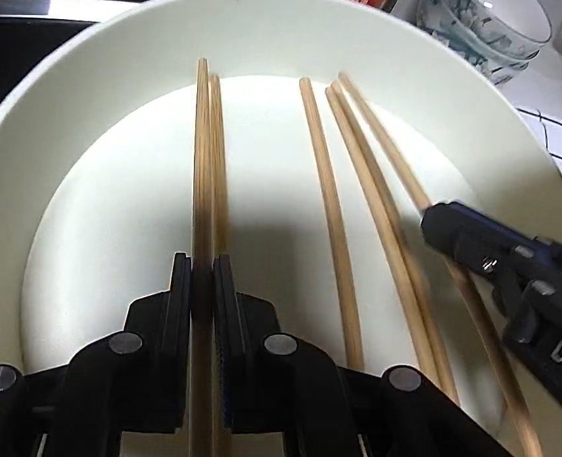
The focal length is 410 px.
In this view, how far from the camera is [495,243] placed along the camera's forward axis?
0.416 ft

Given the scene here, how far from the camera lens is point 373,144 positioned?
0.739 ft

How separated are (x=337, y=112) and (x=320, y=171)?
43 millimetres

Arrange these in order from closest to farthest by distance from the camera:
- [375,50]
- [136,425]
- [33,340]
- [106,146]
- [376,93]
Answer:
[136,425] < [33,340] < [106,146] < [375,50] < [376,93]

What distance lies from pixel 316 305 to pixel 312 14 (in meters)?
0.14

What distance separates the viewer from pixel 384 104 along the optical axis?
239 mm

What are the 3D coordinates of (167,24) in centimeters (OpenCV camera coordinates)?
(-4.9, -9.1, 15.9)

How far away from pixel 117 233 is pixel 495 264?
146mm

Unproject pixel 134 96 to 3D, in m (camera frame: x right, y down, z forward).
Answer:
(-0.070, -0.063, 0.178)

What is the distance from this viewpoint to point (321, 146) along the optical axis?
210mm

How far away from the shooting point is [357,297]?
0.18 meters

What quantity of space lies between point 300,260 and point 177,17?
0.12 meters

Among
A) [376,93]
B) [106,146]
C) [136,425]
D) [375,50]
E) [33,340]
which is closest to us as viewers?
[136,425]

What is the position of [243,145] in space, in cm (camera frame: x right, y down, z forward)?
(-1.8, -4.1, 19.8)

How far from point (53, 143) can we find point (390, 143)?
0.583 feet

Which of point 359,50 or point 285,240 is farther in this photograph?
point 359,50

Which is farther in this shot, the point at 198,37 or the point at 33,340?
the point at 198,37

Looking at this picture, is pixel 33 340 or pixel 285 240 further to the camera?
pixel 285 240

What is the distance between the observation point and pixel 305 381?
74 mm

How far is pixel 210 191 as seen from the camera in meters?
0.17

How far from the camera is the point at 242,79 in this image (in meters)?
0.21

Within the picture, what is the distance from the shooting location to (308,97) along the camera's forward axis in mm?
221

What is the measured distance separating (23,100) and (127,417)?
0.359ft
